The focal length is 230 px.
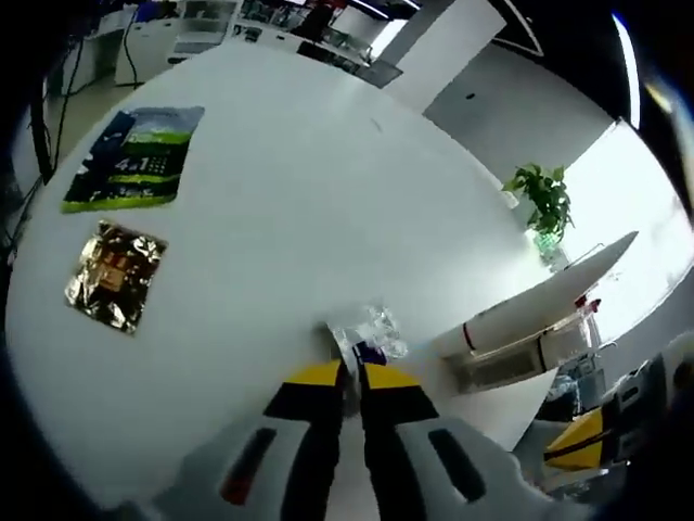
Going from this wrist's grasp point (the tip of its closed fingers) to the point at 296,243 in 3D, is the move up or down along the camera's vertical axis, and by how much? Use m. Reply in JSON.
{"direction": "up", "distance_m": 0.063}

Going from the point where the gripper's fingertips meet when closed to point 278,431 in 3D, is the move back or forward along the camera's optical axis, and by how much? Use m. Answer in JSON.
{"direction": "back", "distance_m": 0.072}

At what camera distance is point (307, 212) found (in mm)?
186

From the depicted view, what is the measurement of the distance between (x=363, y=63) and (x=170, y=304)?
103.59 inches

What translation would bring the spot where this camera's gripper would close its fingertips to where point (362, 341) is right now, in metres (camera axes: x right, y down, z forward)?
(0.010, 0.000, 0.013)

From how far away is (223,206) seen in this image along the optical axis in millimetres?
146

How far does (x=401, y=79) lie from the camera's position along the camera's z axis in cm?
200.4

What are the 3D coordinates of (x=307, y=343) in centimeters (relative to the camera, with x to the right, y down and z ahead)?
(-2.6, 5.0, 13.1)

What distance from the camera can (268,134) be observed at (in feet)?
0.71

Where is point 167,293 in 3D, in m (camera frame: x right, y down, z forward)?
(-0.105, 0.019, 0.099)

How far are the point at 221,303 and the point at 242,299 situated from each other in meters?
0.01

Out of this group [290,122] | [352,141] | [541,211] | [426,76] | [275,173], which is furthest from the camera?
[426,76]

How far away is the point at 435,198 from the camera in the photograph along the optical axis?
0.35 m

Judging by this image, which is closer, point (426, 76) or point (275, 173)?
point (275, 173)

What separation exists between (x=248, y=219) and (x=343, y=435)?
157mm

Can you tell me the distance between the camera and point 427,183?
14.68 inches

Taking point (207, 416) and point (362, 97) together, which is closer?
point (207, 416)

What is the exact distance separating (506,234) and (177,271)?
71.6 centimetres

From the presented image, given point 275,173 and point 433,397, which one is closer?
point 433,397

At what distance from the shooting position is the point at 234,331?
11.2 cm

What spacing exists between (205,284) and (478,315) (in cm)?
19.0

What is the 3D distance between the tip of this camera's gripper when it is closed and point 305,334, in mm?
27

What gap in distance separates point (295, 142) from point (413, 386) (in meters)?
0.26

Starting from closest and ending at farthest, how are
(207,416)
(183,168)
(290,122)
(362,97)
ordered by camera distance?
(207,416) → (183,168) → (290,122) → (362,97)

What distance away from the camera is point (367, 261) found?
19.2cm

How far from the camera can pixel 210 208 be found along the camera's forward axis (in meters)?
0.14

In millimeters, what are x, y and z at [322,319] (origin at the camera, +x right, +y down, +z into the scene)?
(-18, 38, 144)
